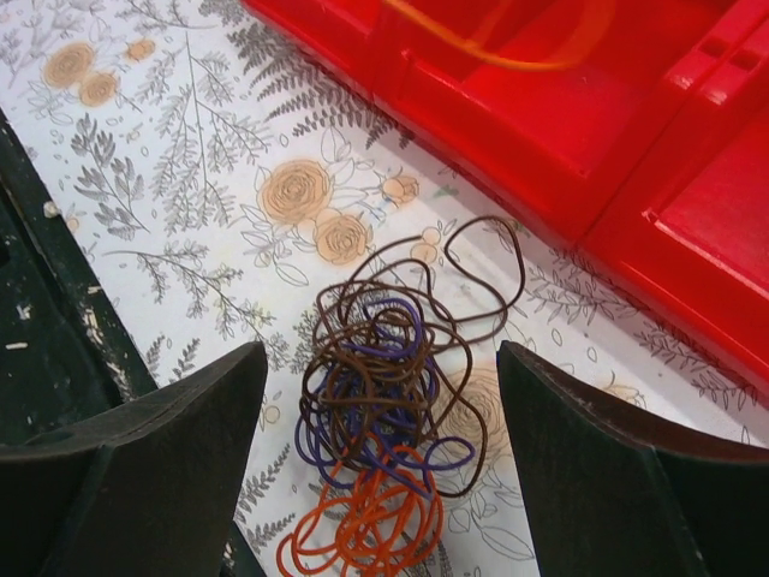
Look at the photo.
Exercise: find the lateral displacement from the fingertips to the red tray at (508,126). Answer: Right: 2 in
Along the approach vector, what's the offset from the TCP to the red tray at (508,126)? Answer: 4 in
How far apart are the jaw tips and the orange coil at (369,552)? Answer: 3 in
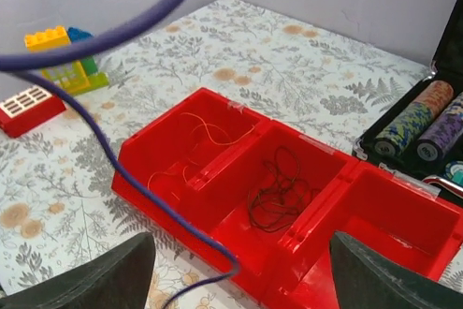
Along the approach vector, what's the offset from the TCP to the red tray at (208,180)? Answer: 7 in
